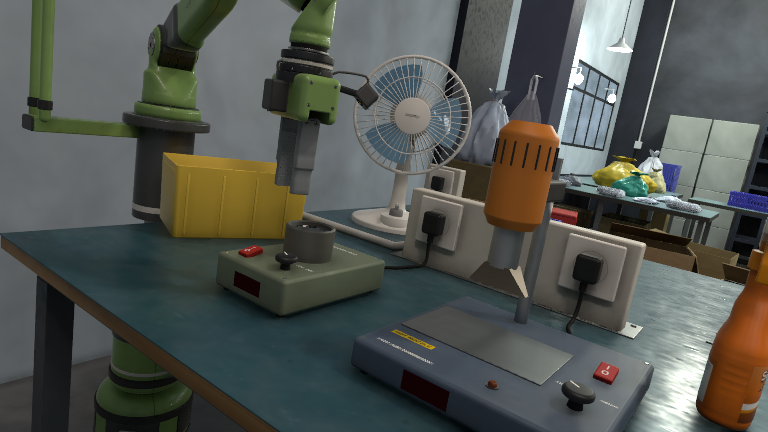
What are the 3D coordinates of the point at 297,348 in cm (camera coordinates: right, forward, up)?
(-9.2, 55.7, -14.1)

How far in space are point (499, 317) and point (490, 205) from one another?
0.606ft

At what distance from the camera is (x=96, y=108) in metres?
1.685

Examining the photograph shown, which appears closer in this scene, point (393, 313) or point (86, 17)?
point (393, 313)

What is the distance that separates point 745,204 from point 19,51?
571.3cm

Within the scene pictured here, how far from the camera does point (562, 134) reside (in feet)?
17.133

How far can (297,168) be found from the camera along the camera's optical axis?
0.616 metres

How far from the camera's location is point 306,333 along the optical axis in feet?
1.959

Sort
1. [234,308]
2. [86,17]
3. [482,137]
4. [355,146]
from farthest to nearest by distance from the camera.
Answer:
[355,146] → [482,137] → [86,17] → [234,308]

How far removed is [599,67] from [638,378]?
578.9cm

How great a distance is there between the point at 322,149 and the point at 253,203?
5.429ft

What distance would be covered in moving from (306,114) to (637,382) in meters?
0.446

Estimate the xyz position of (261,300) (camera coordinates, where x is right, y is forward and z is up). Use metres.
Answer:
(-0.149, 0.634, -0.103)

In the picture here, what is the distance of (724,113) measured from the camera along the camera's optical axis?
6090 millimetres

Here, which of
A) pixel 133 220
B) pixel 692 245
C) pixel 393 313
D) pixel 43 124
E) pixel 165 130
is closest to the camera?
pixel 393 313

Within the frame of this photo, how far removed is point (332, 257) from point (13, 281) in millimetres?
1393

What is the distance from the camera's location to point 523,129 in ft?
1.645

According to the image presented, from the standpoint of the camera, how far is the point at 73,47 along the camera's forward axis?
1591 millimetres

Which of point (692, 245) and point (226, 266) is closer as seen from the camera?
point (226, 266)

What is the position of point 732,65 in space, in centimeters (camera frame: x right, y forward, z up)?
(401.9, 601.8, 173.6)

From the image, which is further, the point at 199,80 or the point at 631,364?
the point at 199,80

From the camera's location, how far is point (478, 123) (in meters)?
2.330

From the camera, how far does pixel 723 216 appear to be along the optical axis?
5841mm
